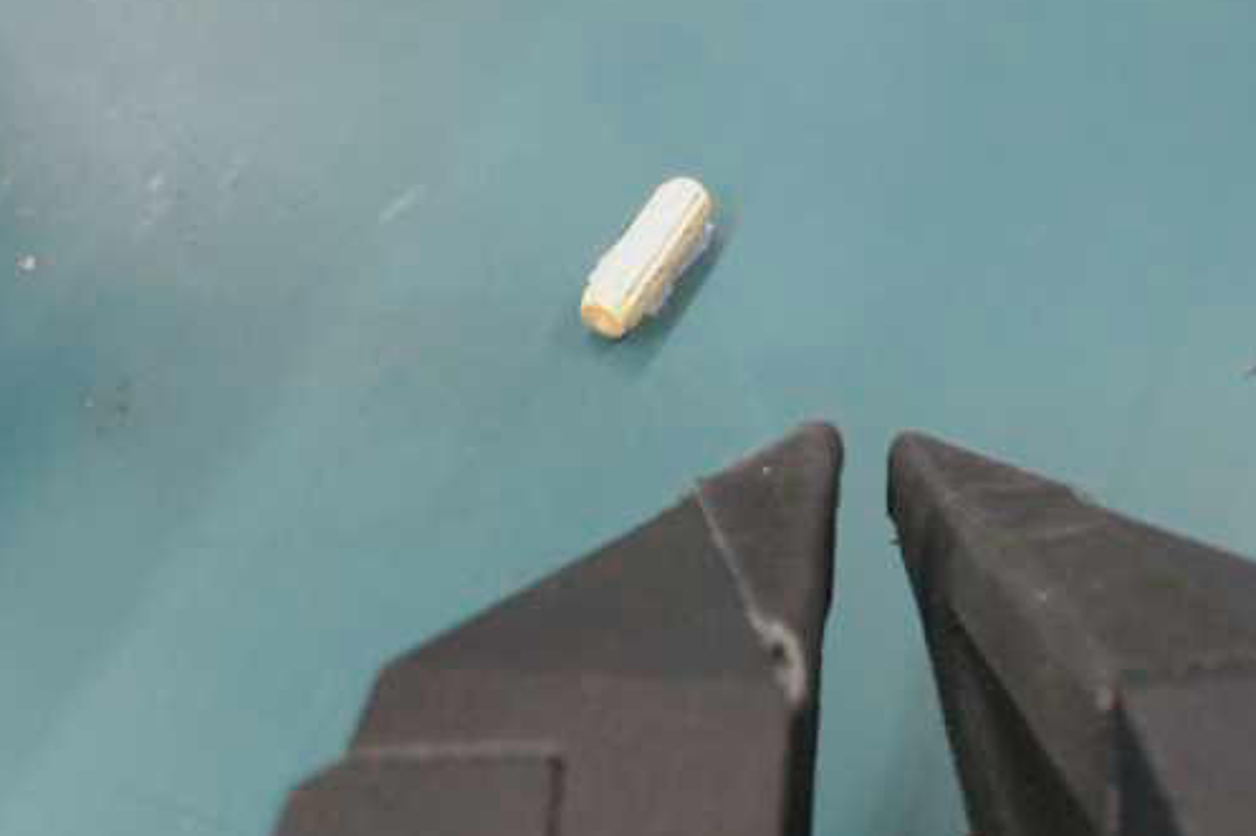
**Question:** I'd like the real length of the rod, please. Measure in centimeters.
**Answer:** Around 2.5 centimetres long.

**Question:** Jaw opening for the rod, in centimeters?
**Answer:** About 1.1 centimetres.

